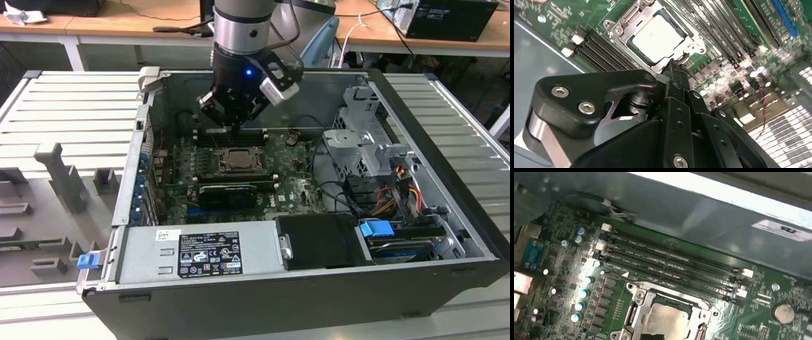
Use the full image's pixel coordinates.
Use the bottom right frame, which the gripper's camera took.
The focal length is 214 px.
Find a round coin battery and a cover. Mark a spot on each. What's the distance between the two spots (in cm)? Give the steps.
Round coin battery: pixel (784, 313), depth: about 21.6 cm
Cover: pixel (631, 316), depth: about 22.1 cm
Gap across the image: about 15.7 cm
Depth gap = 22.1 - 21.6 = 0.5 cm
Distance = sqrt(gap across the image^2 + depth gap^2) = sqrt(15.7^2 + 0.5^2) = 15.7 cm
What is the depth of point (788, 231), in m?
0.115
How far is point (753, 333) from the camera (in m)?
0.222
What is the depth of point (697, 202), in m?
0.119
